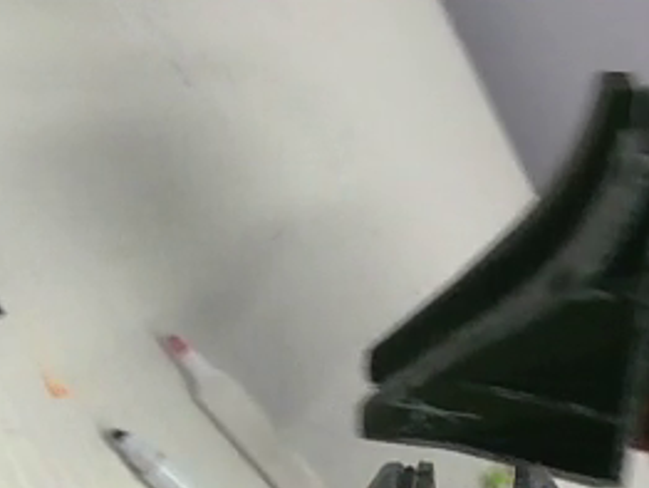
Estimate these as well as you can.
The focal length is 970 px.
The camera sees pixel (340, 206) at a depth of 42.8 cm.
The estimated distance from pixel (551, 125) to pixel (6, 286) is 45.2 cm.
Between pixel (345, 464) and pixel (3, 300), the one lying at greater depth is pixel (345, 464).
Relative to the camera, pixel (35, 229) sits at a depth of 29.2 cm.
Pixel (551, 125) is at a depth of 64.9 cm.
Between pixel (236, 58) and pixel (6, 286), the one that lies farther from the camera is pixel (236, 58).
